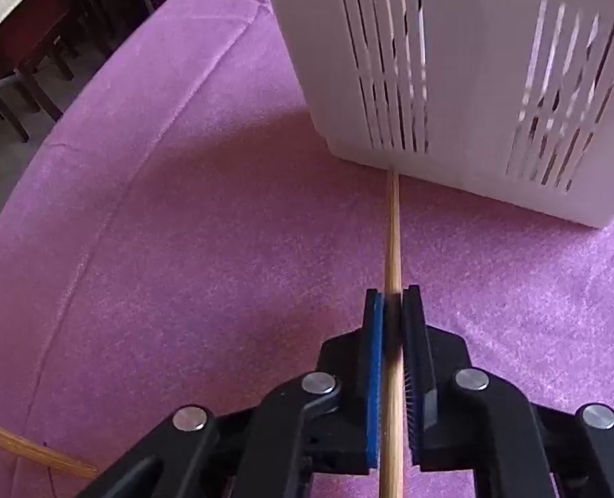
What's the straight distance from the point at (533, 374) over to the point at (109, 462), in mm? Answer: Around 174 millimetres.
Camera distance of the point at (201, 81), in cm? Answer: That's 23.7 centimetres.
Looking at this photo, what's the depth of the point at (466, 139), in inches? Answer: It's roughly 5.0 inches from the lens.
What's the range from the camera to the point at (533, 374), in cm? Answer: The point at (533, 374) sits about 12.1 centimetres away.
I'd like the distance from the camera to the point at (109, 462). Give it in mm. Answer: That's 147 millimetres.
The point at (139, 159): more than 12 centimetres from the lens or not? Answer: yes
